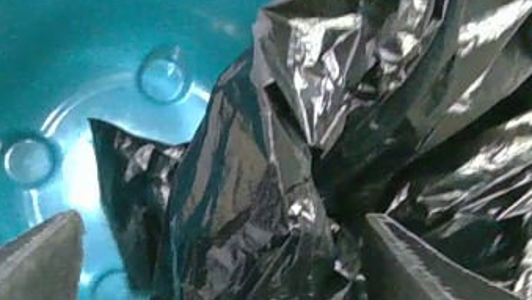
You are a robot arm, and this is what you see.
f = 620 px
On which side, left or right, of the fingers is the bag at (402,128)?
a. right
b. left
a
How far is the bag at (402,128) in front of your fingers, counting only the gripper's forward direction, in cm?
0.9 centimetres
